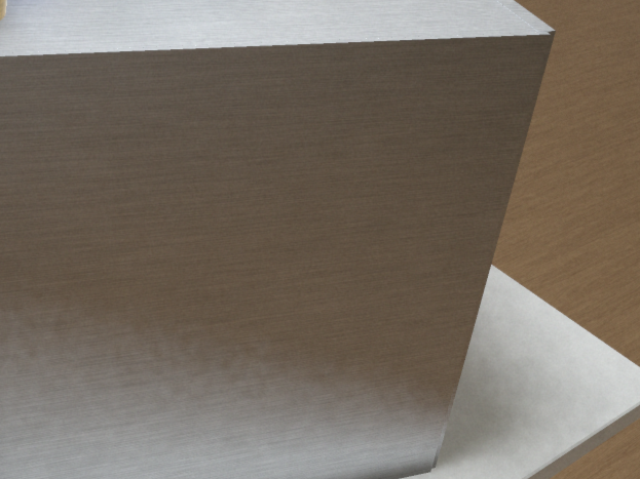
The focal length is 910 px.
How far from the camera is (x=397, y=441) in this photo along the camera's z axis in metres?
0.746

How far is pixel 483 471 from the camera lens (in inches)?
31.30

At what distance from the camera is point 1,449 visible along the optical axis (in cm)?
60.2

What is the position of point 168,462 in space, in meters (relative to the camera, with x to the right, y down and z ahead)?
(-0.111, 0.164, 0.666)

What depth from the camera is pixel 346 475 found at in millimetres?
749

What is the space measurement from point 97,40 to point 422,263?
27.4cm

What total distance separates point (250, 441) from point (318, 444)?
61 mm

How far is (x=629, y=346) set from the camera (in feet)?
7.322

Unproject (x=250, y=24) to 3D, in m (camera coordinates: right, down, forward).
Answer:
(-0.040, -0.124, 0.524)

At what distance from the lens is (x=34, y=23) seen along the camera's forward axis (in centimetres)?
49.2

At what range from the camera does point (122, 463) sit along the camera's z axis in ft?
2.131

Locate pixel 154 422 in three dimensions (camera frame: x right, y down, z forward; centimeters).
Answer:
(-11.6, 12.9, 63.7)

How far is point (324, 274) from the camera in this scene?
61.2cm

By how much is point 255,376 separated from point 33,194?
0.721 feet

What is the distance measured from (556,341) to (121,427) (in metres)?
0.505

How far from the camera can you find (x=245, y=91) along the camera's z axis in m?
0.513
